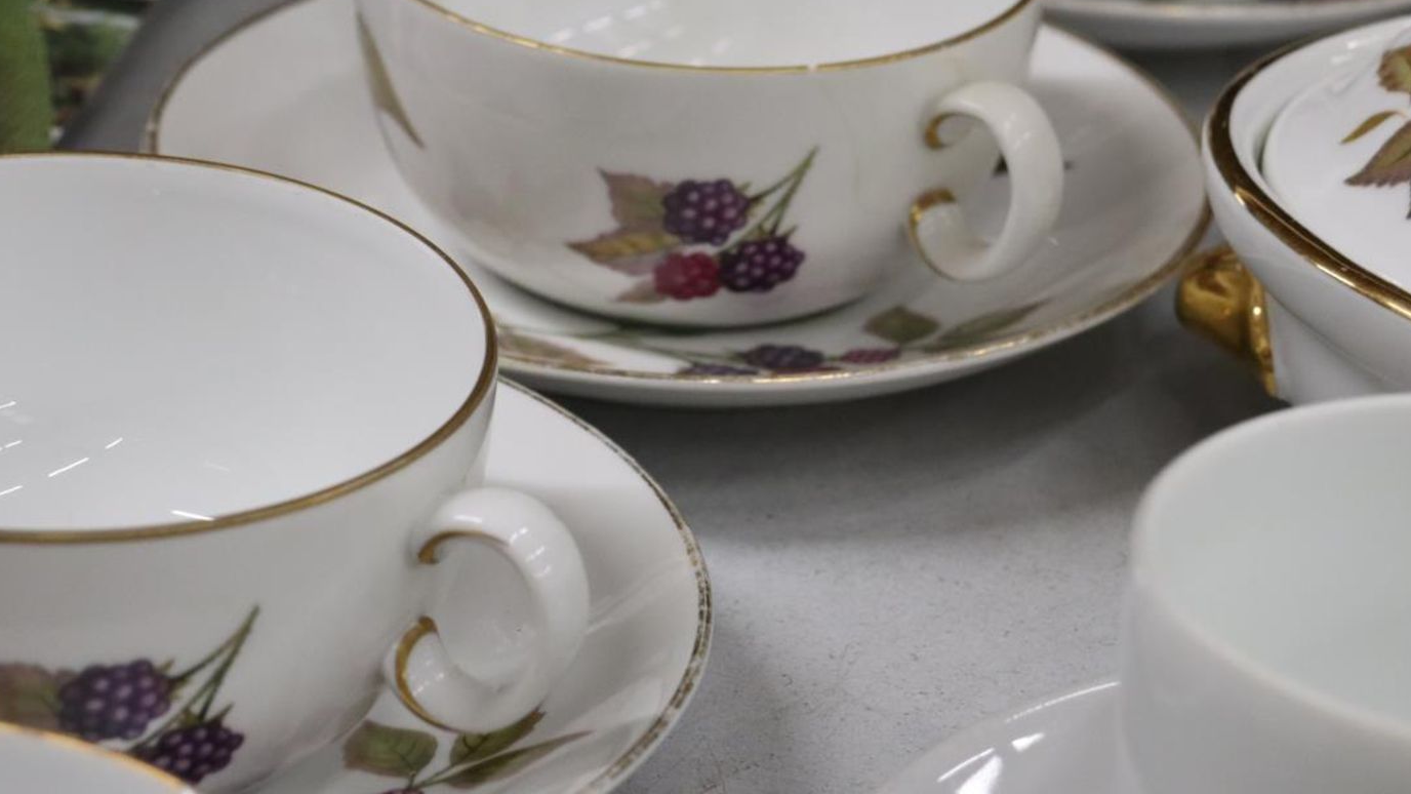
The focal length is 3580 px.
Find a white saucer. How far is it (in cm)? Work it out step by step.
Position in the image: (816, 357)
Edge pixels: (147, 137), (1170, 271)
Apparent span = sqrt((1170 - 147)^2 + (271 - 137)^2) = 1032 px
True span: about 16.8 cm
Depth = focal length * true span / apparent span = 3580 * 16.8 / 1032 = 58.3 cm
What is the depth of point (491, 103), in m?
0.53
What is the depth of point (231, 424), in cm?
50.3
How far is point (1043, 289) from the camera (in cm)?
57.7
